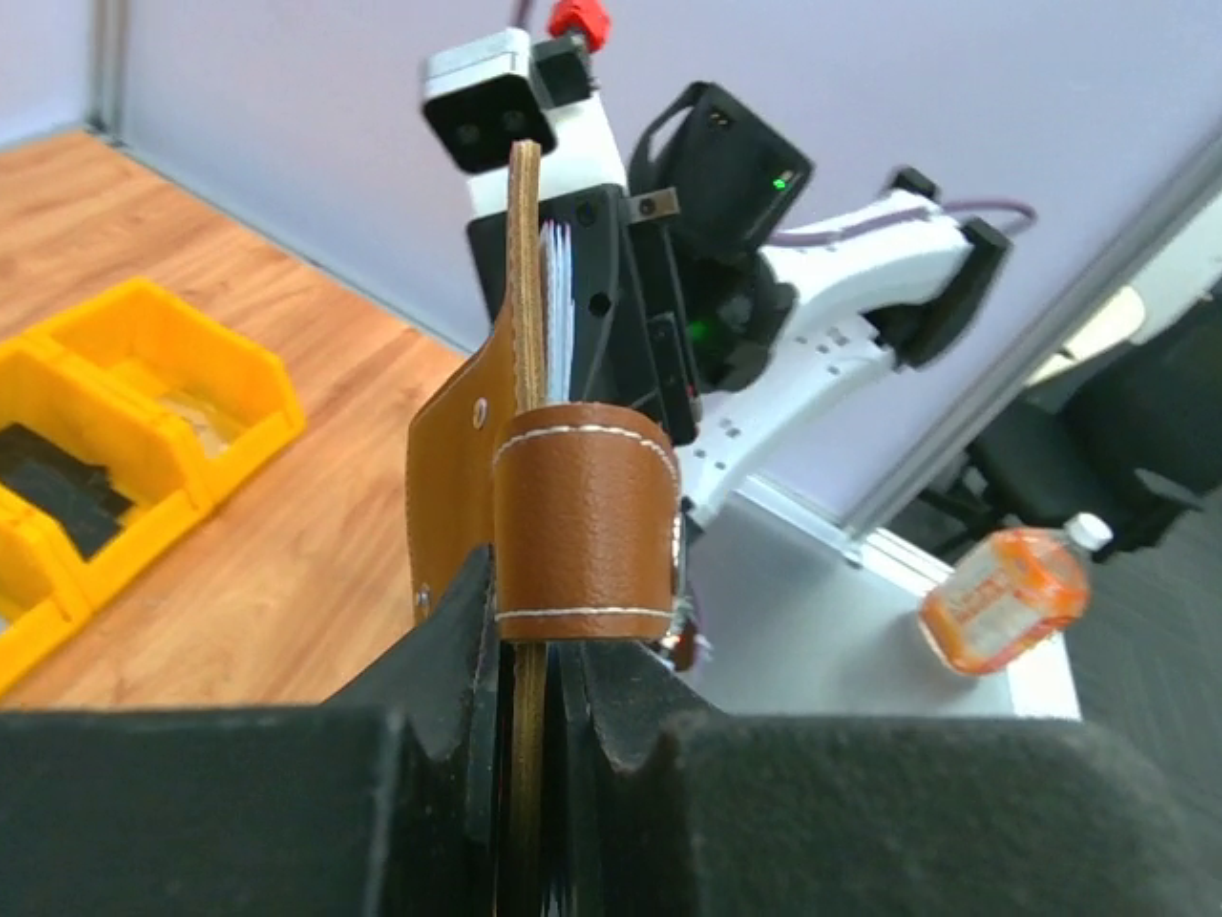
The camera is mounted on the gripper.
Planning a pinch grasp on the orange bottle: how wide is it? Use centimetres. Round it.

11 cm

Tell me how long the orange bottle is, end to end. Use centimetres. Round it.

20 cm

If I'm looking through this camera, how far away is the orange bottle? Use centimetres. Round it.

80 cm

